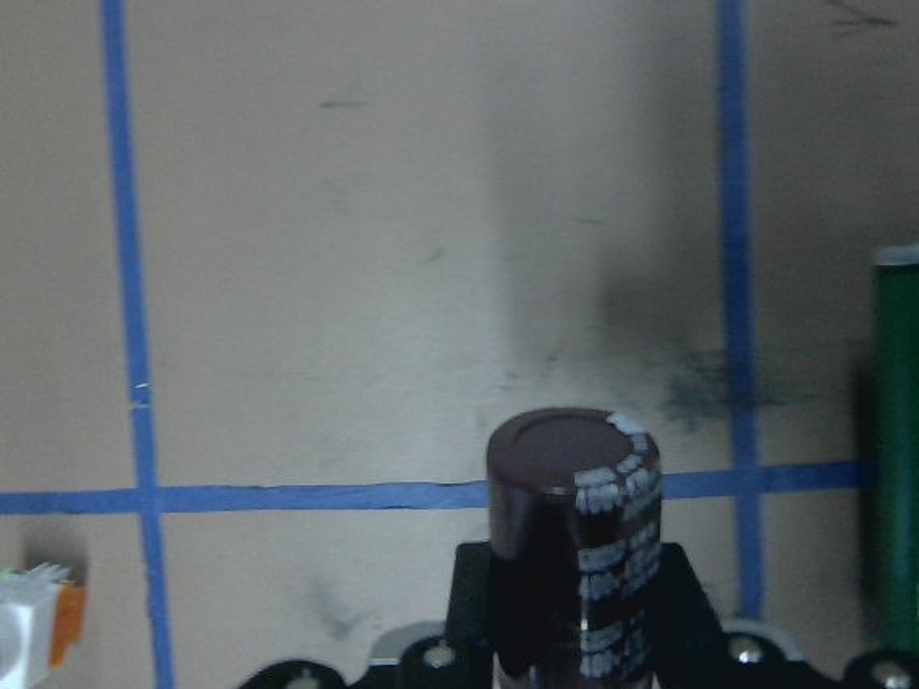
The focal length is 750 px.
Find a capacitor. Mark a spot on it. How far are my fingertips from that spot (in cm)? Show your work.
Where the fingertips would meet: pixel (567, 589), depth ≈ 16.0 cm
Capacitor: pixel (575, 481), depth ≈ 12.1 cm
Forward = object depth − fingertip depth = 12.1 − 16.0 = -3.9 cm
Right of the fingertips ≈ -0.2 cm
Down from the fingertips ≈ -3.2 cm
Total distance = √(forward² + right² + down²) = √((-3.9)² + (-0.2)² + (-3.2)²) = 5.0 cm
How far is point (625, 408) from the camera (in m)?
0.284
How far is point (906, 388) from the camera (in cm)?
20.9
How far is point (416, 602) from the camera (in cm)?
30.0
